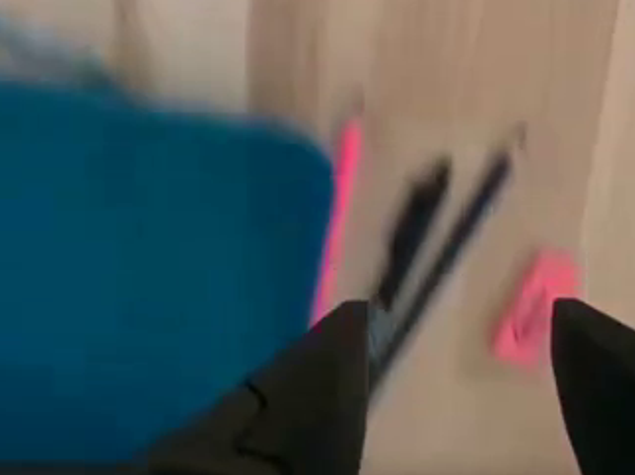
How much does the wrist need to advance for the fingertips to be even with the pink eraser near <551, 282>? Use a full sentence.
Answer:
The fingertips would draw level with the pink eraser near <551, 282> after a forward move of 6.3 in.
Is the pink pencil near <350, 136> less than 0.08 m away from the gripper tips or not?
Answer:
No.
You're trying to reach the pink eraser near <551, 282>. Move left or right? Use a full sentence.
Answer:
Horizontally, the pink eraser near <551, 282> is offset from the gripper to the right.
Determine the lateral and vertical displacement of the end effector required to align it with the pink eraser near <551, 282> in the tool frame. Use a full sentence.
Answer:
Aligning the claw with the pink eraser near <551, 282> in the tool frame takes 2.1 in right and 2.6 in down.
